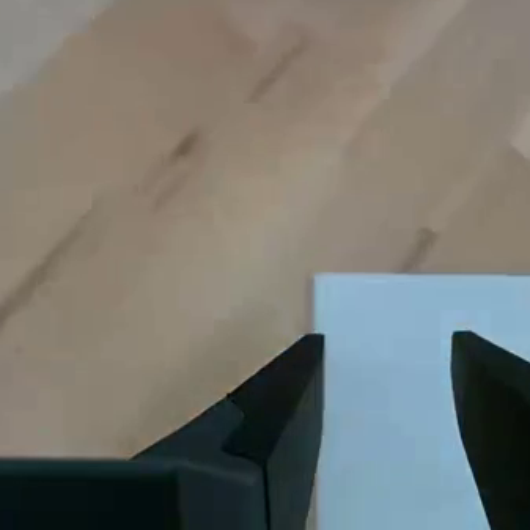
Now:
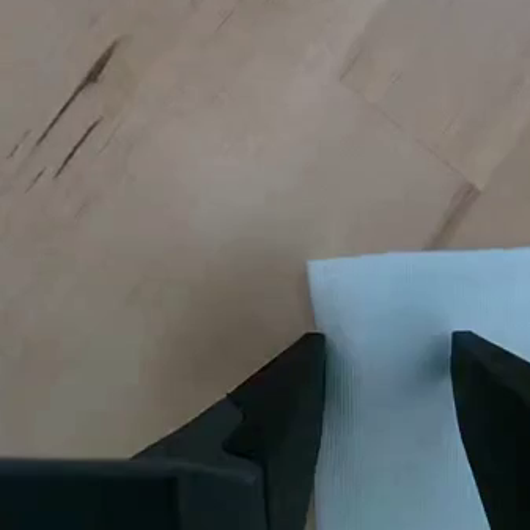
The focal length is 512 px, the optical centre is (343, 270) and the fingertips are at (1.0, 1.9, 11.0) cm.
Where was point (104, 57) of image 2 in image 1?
[190, 138]
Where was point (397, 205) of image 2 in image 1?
[377, 242]
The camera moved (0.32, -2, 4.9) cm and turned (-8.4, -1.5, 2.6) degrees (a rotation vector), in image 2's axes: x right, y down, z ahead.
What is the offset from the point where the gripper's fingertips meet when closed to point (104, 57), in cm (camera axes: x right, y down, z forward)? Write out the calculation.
In image 1: (190, 138)
Lens distortion: small
Corrected for the turn = (190, 138) rotated by (8.4, 1.5, -2.6) degrees = (190, 63)
Parallax in x = 190 - 104 = 86 px
Pixels from centre = 190 - 343 = -153 px
Depth = (focal length * move right - pixels from centre * move ahead) / parallax = (512 * 0.32 - (-153) * 4.9) / 86 = (163.84 - (-749.7)) / 86 = 913.54 / 86 = 10.6 cm
Right of the camera = (x - centre x) * depth / focal length = (104 - 343) * 10.6 / 512 = -4.9 cm
Down from the camera = (y - centre y) * depth / focal length = (57 - 270) * 10.6 / 512 = -4.4 cm
From the fingertips = (right, down, depth) - fingertips = (-4.9, -4.4, 10.6) - (1.0, 1.9, 11.0) = (-5.9, -6.3, -0.4) cm
Is that point where the fingertips would close? no
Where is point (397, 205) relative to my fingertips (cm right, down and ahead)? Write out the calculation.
In image 1: (377, 242)
Lens distortion: small
Corrected for the turn = (377, 242) rotated by (8.4, 1.5, -2.6) degrees = (388, 164)
Parallax in y = 164 - 205 = -41 px
Pixels from centre = 164 - 270 = -106 px
Depth = (focal length * move down - pixels from centre * move ahead) / parallax = (512 * (-2) - (-106) * 4.9) / (-41) = (-1024 - (-519.4)) / (-41) = -504.6 / (-41) = 12.3 cm
Right of the camera = (x - centre x) * depth / focal length = (397 - 343) * 12.3 / 512 = 1.3 cm
Down from the camera = (y - centre y) * depth / focal length = (205 - 270) * 12.3 / 512 = -1.6 cm
From the fingertips = (right, down, depth) - fingertips = (1.3, -1.6, 12.3) - (1.0, 1.9, 11.0) = (0.3, -3.5, 1.3) cm
Is that point where the fingertips would close? no
